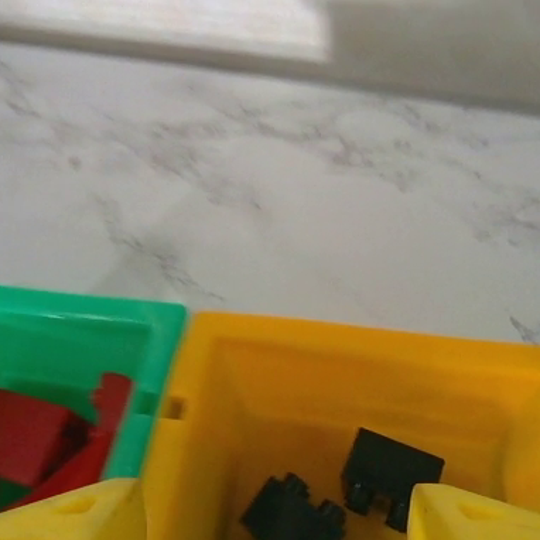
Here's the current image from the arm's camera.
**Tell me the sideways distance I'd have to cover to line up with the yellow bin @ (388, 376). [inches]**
Right by 1.4in

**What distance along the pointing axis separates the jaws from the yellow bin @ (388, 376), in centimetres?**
Roughly 8.2cm

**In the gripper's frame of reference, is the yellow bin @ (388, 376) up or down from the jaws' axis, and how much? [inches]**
Down by 1.0in

